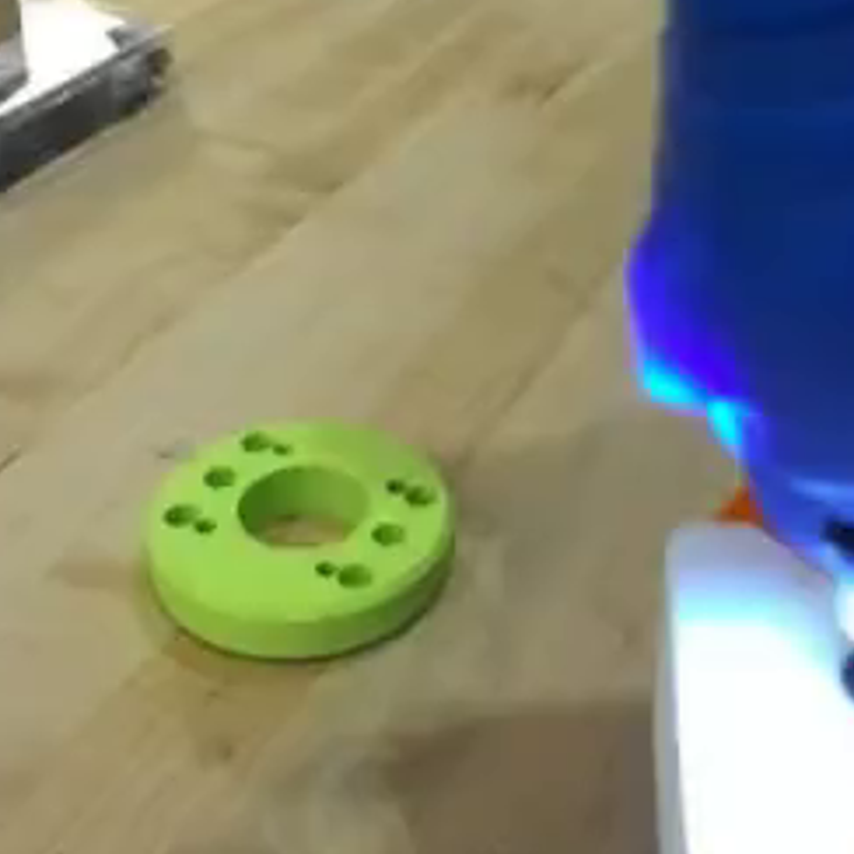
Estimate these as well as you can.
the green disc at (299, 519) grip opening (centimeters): 8.6
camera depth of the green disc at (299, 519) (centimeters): 39.4
